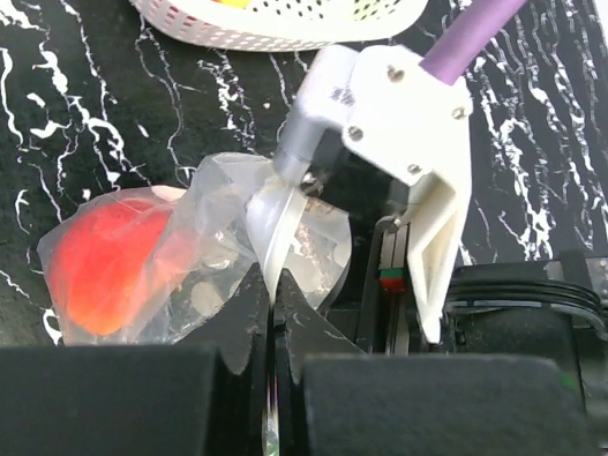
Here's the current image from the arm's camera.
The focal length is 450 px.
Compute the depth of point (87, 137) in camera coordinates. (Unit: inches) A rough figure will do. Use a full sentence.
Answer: The z-distance from the camera to point (87, 137) is 12 inches.
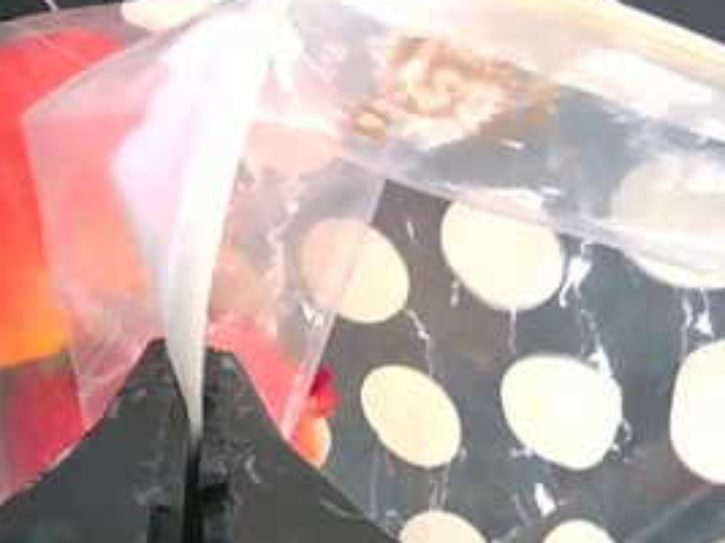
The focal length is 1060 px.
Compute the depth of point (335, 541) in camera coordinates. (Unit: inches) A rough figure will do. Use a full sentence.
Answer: The z-distance from the camera to point (335, 541) is 3 inches.
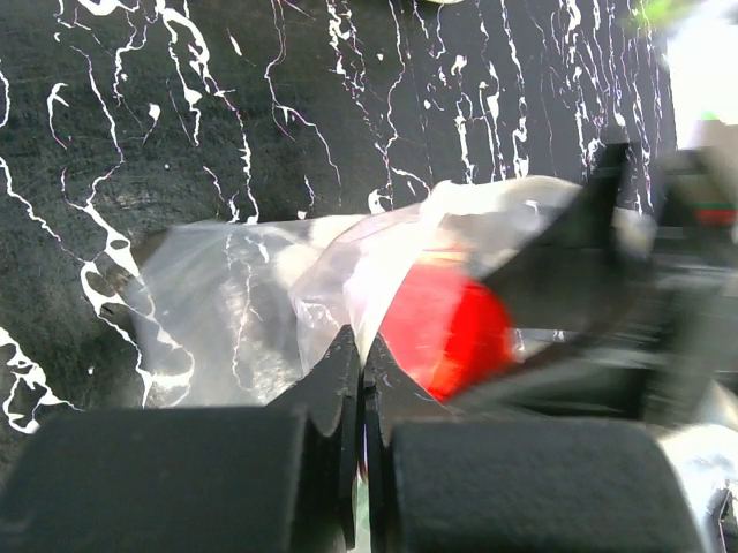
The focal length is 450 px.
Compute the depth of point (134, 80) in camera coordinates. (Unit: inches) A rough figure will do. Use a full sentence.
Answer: The z-distance from the camera to point (134, 80) is 8 inches.
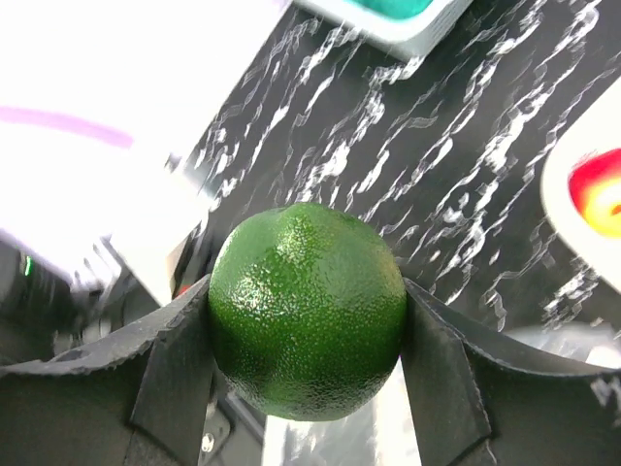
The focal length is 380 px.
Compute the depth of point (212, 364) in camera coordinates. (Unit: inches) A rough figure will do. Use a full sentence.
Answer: The z-distance from the camera to point (212, 364) is 5 inches.
